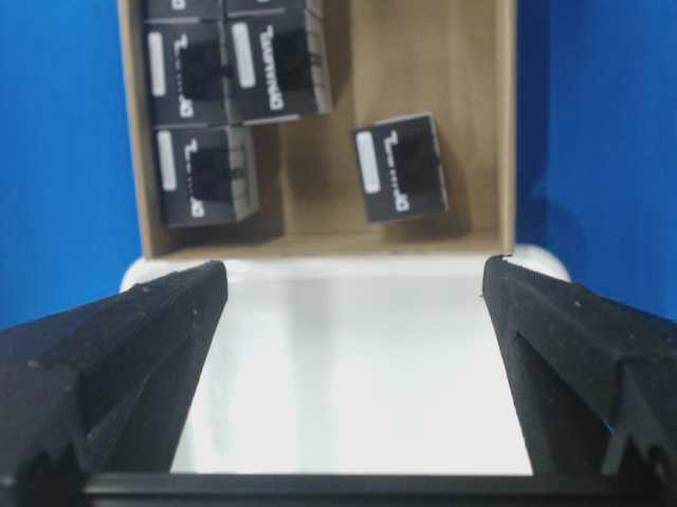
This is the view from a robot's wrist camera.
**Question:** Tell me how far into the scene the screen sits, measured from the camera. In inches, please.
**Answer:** No screen in this image

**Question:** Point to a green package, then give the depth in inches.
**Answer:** No green package in this image

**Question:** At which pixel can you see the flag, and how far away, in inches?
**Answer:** Not in the image

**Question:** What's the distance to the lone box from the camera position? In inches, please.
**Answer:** 15.9 in

